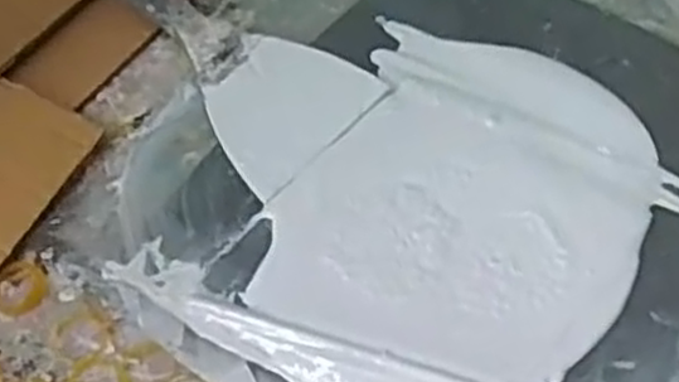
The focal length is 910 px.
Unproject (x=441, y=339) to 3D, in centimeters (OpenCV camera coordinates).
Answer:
(5.0, 7.3, 44.4)

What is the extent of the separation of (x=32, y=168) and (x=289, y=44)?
16.3 cm

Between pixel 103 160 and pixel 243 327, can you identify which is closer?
pixel 243 327

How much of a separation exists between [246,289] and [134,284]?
0.060 metres

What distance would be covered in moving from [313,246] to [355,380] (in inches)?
3.03

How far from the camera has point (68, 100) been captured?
54.5cm

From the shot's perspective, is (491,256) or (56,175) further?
(56,175)

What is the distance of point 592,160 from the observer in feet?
1.609

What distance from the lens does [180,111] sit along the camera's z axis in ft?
1.762

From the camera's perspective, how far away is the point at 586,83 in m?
0.517

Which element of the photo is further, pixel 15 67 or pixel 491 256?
pixel 15 67

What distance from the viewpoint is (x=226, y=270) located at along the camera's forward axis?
479 millimetres

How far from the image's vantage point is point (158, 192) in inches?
20.06

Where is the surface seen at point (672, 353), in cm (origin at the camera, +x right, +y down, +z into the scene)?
(15.9, 7.8, 43.4)

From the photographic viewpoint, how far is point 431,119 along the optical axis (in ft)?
1.685

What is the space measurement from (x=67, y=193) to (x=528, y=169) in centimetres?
25.5

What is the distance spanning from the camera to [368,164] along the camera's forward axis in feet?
1.650

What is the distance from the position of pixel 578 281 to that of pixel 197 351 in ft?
0.637

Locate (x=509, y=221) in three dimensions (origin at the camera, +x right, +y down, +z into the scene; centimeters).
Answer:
(8.8, 1.6, 47.6)

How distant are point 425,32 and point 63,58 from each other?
21.8cm

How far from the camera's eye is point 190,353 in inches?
17.95
